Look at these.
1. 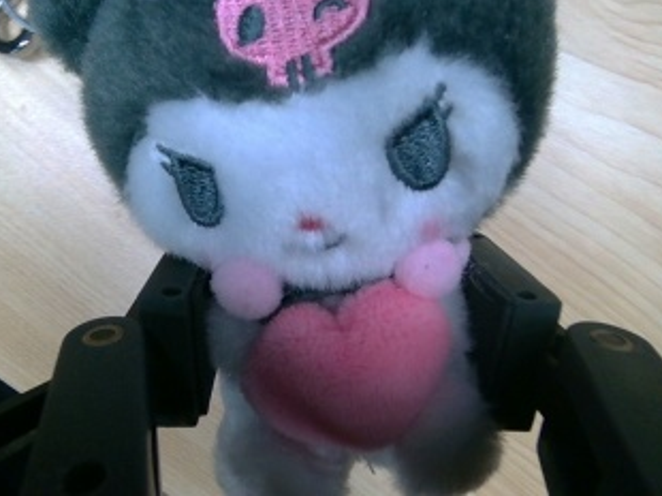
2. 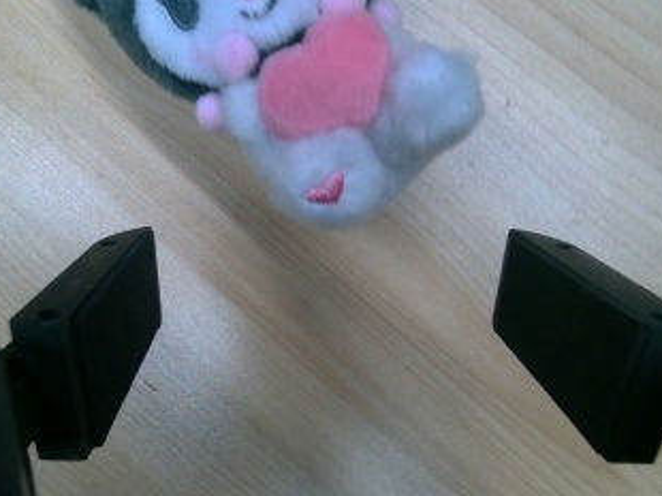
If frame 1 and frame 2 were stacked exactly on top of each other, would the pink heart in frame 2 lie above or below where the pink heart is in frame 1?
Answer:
above
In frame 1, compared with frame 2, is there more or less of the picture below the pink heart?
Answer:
less
